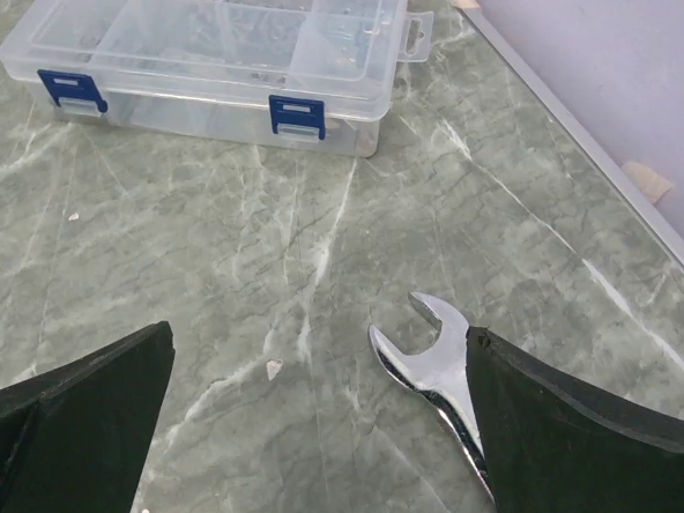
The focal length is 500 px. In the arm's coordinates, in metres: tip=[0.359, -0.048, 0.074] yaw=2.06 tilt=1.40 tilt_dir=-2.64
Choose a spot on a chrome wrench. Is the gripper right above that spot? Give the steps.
Chrome wrench: pixel (425, 358)
Where the gripper would land: (326, 404)
Error right in the picture ≈ 0.042 m
Error up in the picture ≈ 0.020 m
Picture right, in the arm's axes = (cos(yaw), sin(yaw)) = (cos(2.06), sin(2.06)) = (-0.470, 0.883)
Picture up, in the arm's axes = (-sin(yaw), cos(yaw)) = (-0.883, -0.470)
Move = error right * picture right + error up * picture up = 0.042 * (-0.470, 0.883) + 0.020 * (-0.883, -0.470) = (-0.037, 0.028) m
Target = tip + move = (0.359, -0.048) + (-0.037, 0.028) = (0.322, -0.020) m
Distance to move = sqrt((-0.037)^2 + 0.028^2) = 0.046 m
Lined up (within 0.02 m)? 0.046 >= 0.02, so no
